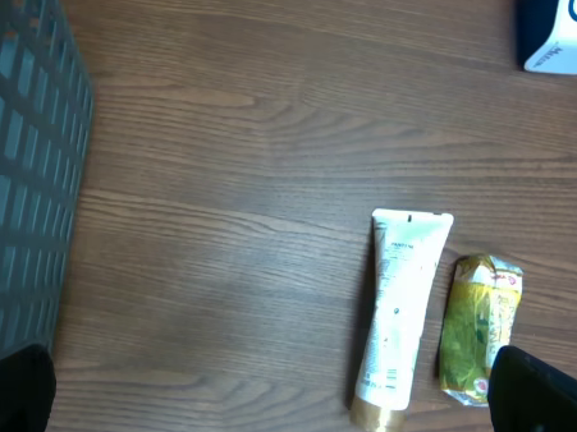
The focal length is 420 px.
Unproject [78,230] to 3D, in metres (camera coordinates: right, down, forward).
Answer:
(-0.202, 0.014, 0.388)

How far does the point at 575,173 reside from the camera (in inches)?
19.09

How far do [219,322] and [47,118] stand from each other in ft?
0.77

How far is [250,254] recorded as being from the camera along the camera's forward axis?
41.3cm

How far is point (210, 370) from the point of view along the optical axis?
39.3 centimetres

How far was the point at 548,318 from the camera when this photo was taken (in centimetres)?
45.7

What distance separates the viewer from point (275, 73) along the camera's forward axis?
44.2 centimetres

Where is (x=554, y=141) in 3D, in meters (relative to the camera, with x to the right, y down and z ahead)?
(0.301, -0.085, 0.486)

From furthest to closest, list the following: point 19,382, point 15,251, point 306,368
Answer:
point 306,368 > point 15,251 > point 19,382

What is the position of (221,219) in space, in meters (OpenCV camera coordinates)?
(-0.067, 0.003, 0.413)

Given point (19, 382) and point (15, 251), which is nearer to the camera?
point (19, 382)

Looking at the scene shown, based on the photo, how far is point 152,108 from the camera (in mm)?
415

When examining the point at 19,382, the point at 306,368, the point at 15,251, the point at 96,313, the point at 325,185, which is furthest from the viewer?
the point at 325,185

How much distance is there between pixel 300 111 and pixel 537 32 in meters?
0.27

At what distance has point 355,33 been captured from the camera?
46.3 cm

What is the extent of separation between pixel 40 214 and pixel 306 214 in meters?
0.24

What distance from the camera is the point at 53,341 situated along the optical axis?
367mm

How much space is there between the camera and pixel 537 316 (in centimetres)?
45.6

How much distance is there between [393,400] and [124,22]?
1.484ft

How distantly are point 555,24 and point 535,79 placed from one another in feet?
0.23

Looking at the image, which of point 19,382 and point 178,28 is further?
point 178,28

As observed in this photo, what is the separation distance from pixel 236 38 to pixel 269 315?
29.0 cm
